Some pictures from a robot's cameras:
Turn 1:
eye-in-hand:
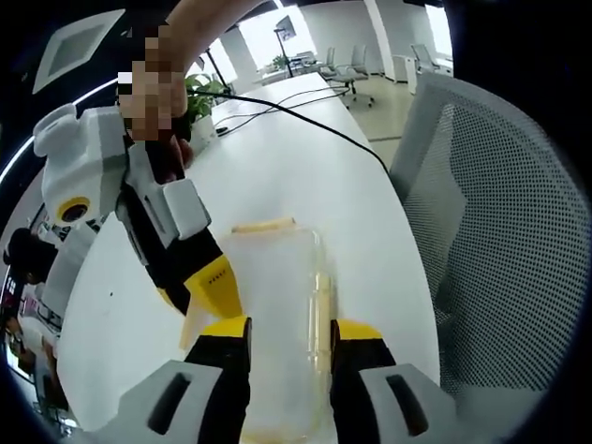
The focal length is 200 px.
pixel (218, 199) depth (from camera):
37.0 centimeters
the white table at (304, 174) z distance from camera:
33.9 centimeters
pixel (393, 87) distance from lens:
299.9 centimeters
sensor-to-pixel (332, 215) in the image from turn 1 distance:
26.0 centimeters
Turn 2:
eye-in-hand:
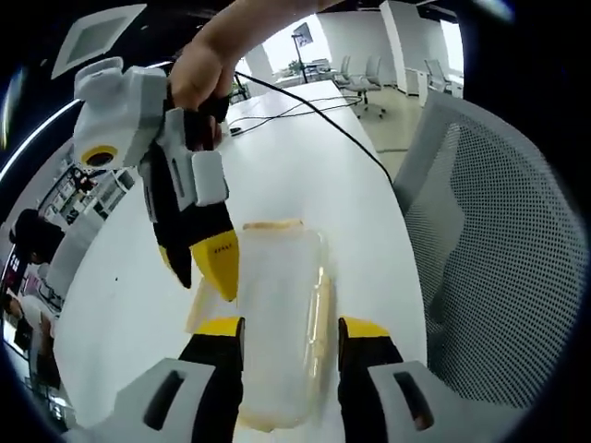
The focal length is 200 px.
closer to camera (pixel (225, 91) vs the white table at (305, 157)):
Pixel (225, 91)
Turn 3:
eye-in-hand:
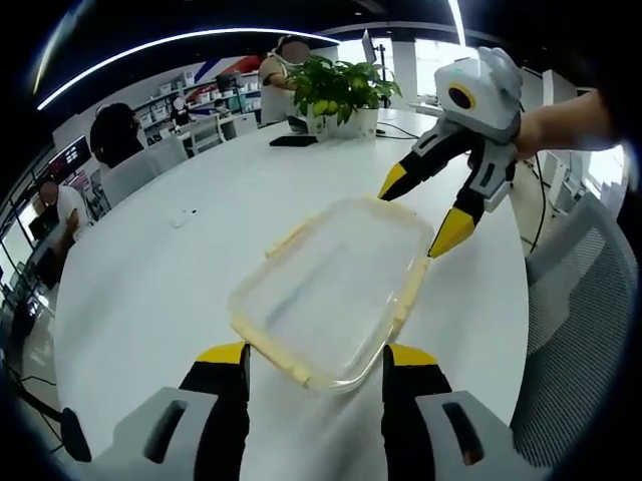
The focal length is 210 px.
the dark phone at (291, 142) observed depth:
66.7 centimeters
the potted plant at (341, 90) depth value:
54.2 centimeters
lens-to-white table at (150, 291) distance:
23.6 centimeters
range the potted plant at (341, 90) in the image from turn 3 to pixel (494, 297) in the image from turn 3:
68.0 centimeters
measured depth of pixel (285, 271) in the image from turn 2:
23.5 centimeters
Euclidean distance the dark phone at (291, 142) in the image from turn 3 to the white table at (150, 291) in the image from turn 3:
62.8 centimeters
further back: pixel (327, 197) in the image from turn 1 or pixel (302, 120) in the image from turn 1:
Pixel (302, 120) in the image from turn 1
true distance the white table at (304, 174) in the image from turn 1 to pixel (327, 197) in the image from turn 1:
7.7 centimeters
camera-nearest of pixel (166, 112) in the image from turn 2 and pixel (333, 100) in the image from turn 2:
Pixel (166, 112) in the image from turn 2
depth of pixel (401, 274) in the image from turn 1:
18.0 centimeters
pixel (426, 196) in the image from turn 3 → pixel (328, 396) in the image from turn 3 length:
36.0 centimeters
